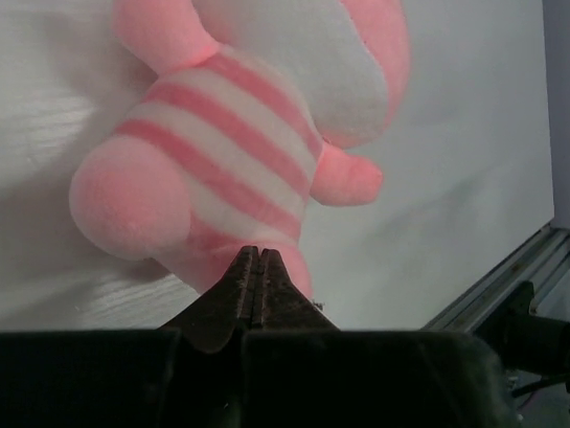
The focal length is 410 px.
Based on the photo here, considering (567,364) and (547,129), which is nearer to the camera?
(567,364)

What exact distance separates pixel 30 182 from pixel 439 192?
32.5cm

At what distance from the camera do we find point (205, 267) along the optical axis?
143 mm

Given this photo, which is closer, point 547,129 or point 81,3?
point 81,3

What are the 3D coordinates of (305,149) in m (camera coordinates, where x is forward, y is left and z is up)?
(0.156, -0.008, 0.025)

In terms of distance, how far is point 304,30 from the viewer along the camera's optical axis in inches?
5.53

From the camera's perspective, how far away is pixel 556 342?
41.7cm

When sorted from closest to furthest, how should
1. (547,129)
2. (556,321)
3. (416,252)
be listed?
(416,252)
(556,321)
(547,129)

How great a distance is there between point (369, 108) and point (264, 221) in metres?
0.061

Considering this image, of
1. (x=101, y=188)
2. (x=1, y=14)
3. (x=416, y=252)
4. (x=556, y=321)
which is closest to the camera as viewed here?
(x=101, y=188)

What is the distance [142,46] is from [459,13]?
36.4cm

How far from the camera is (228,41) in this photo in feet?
0.470

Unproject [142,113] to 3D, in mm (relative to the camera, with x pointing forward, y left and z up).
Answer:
(140, 49, 35)

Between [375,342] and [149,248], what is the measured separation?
0.109 metres

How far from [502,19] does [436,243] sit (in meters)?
0.295

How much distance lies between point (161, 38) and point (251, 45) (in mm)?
31

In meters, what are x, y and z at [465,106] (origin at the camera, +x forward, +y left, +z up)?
(0.409, -0.180, 0.107)

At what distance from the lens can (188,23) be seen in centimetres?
13.6

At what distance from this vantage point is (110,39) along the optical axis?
17.1cm

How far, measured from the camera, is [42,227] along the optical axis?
155 millimetres

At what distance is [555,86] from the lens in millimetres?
623

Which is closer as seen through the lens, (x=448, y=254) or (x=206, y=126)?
(x=206, y=126)

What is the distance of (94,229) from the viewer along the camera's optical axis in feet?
0.410
